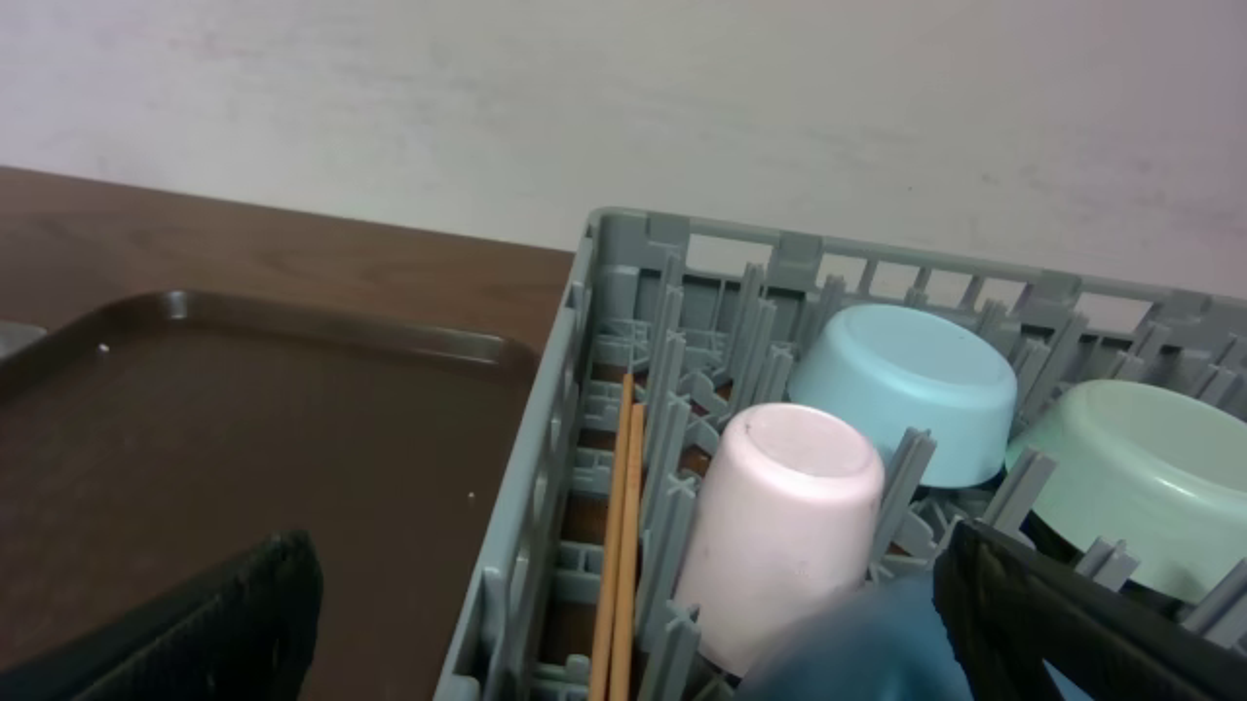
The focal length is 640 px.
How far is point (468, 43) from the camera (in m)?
0.540
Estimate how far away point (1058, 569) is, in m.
0.075
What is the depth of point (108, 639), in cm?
6.2
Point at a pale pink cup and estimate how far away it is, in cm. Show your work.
Pixel: (776, 553)
Endpoints: (694, 522), (865, 563)
Size in the image = √((865 - 694)² + (563 - 522)²) = 176 px
True size ≈ 5.9 cm
Distance = focal length × true size / size in the image = 640 × 5.9 / 176 = 21.5 cm
